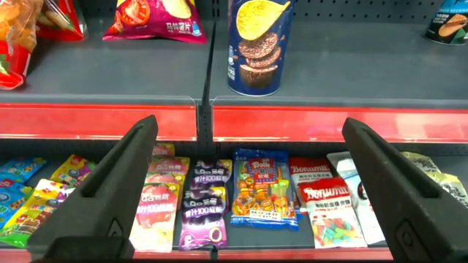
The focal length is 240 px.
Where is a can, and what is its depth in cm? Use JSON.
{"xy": [259, 17], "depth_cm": 21.8}
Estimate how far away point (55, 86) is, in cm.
27.9
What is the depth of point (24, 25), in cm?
30.0
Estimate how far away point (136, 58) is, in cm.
34.5
